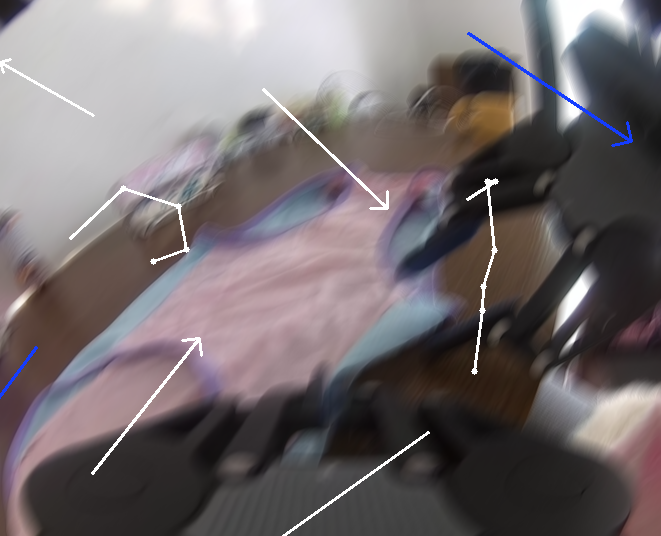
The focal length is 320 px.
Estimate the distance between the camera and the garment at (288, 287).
Around 26.1 cm.
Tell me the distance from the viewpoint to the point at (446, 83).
Around 116.6 cm.
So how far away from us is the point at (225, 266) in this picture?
Around 31.0 cm.
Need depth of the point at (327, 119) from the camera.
Around 88.5 cm.
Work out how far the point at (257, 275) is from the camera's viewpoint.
Around 28.1 cm.
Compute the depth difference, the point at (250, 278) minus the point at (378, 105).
Around -70.2 cm.
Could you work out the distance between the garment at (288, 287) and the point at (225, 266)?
Around 8.9 cm.
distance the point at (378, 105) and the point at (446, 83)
Around 48.2 cm.
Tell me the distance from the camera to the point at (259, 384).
Around 18.1 cm.
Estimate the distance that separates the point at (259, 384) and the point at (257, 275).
Around 12.1 cm.
